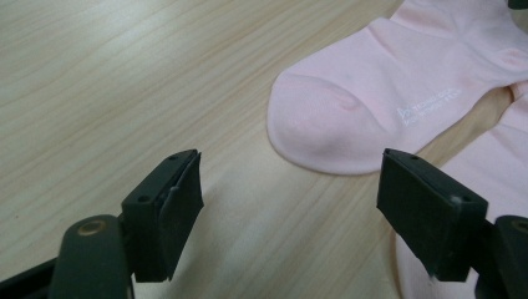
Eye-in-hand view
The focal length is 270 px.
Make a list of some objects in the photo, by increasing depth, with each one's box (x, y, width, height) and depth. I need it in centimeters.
1. pink sock: [396, 81, 132, 218], 14.0 cm
2. pink sock: [268, 0, 260, 174], 16.1 cm

